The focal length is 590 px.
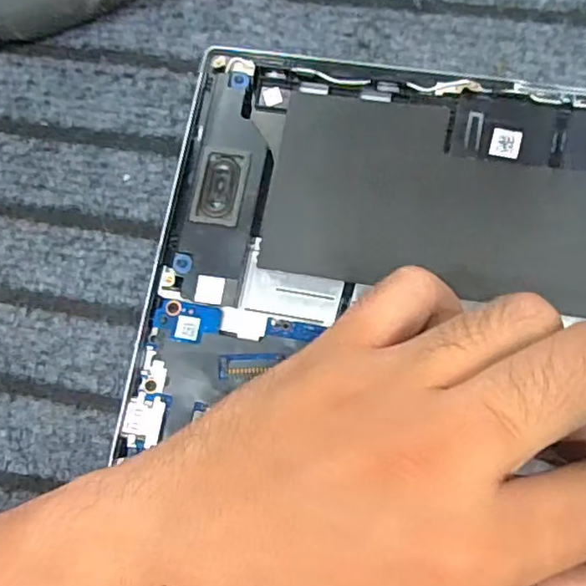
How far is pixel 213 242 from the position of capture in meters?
0.223

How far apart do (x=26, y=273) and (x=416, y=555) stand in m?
0.198

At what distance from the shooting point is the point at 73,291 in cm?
24.3

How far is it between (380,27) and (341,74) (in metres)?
0.030

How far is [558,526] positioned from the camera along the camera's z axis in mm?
118

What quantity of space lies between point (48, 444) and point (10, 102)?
14.6 cm

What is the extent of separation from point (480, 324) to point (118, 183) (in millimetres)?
169

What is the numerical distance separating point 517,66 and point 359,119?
6.5 cm

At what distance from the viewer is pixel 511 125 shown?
21.8cm

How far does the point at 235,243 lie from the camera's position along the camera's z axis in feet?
0.726

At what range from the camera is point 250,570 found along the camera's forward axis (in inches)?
5.08

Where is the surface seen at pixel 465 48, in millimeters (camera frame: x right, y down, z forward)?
(67, -92, 241)

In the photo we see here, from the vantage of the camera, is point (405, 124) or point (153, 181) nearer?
point (405, 124)

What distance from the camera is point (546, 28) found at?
0.237m

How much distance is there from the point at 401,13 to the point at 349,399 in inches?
6.87

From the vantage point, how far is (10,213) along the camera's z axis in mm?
256

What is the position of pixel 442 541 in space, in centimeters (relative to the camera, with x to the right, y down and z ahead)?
(3.1, 5.1, 11.5)

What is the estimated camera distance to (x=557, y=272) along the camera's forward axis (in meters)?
0.204

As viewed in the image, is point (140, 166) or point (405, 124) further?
point (140, 166)

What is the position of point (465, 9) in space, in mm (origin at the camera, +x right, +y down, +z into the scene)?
(68, -107, 244)
